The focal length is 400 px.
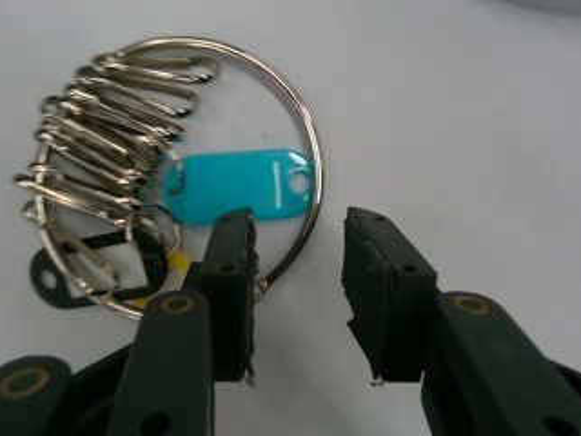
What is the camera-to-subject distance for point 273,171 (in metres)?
0.125

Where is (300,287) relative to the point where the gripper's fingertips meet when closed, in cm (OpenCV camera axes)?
(0.1, 1.7, 2.0)

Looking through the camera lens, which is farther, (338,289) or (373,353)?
(338,289)

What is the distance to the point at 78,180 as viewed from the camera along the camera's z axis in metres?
0.118

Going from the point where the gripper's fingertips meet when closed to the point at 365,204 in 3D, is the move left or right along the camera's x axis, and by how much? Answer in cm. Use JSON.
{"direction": "right", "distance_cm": 2.3}

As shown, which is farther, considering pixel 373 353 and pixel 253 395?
pixel 253 395

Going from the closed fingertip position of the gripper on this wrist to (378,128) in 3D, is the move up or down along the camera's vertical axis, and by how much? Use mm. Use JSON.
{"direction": "up", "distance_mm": 36}

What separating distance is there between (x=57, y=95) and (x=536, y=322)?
6.87 inches

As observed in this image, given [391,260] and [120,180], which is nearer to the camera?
[391,260]

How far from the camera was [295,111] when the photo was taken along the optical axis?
0.127 m

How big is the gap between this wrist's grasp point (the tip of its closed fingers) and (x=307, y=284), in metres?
0.026

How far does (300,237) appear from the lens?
12.6 centimetres

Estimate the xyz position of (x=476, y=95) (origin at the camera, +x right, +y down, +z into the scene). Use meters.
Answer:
(0.060, -0.040, 0.131)

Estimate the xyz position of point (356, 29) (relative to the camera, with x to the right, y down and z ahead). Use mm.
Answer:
(21, -60, 127)

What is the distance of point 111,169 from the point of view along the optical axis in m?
0.117

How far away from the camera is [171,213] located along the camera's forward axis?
0.123 m

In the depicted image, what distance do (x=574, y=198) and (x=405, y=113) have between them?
0.063 meters

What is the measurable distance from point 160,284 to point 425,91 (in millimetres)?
104

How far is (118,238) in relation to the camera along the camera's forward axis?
4.70 inches

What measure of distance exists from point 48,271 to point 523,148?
0.529ft

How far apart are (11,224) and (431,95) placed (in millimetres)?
144

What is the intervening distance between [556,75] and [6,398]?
0.163 metres

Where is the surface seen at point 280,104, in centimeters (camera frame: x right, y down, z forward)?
(-0.3, -3.6, 12.7)

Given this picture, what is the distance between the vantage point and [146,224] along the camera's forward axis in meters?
0.118

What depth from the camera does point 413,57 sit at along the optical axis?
128mm
